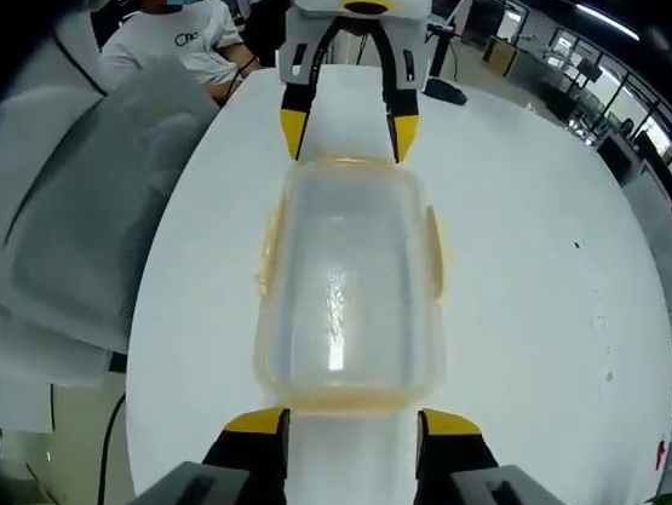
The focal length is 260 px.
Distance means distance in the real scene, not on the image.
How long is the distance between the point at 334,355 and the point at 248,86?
1.780 feet

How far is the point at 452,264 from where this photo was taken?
24.0 cm

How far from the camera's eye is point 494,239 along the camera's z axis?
0.851ft

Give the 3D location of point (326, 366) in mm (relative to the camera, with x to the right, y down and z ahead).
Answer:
(-8, 90, 188)

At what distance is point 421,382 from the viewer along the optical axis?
185 millimetres

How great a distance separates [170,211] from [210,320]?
0.161 metres

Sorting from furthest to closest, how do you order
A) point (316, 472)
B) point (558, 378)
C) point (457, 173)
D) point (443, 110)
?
point (443, 110), point (457, 173), point (558, 378), point (316, 472)

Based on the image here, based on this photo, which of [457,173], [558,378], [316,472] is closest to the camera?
[316,472]

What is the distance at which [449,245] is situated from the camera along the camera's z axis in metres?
0.252

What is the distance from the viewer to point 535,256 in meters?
0.252

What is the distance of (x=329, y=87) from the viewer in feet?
1.393

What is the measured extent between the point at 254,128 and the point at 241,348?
315 millimetres

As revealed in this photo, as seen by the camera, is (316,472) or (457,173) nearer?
(316,472)

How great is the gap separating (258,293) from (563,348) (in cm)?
34.5

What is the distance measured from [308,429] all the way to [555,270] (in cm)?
34.5

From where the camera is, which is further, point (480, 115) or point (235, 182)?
point (480, 115)

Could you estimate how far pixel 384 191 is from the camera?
27.5 cm

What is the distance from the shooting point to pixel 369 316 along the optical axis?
210mm

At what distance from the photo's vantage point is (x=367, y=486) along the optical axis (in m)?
0.139

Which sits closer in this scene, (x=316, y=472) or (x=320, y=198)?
(x=316, y=472)

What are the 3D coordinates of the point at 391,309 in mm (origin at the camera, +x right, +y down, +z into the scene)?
(48, 49, 214)

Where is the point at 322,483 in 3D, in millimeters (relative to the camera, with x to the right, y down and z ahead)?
(-14, 182, 141)

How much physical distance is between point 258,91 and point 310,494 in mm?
611
